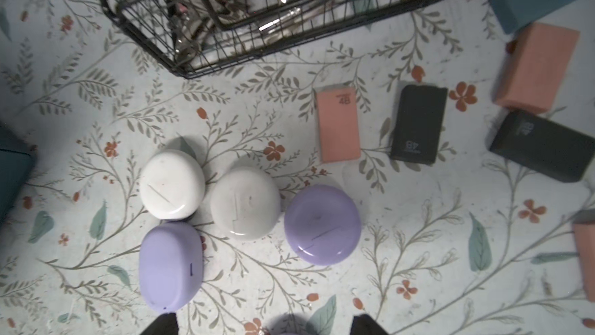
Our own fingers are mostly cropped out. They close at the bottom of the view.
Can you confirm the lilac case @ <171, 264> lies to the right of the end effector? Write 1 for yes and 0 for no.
0

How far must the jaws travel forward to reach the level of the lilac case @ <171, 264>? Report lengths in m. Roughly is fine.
About 0.05 meters along the axis.

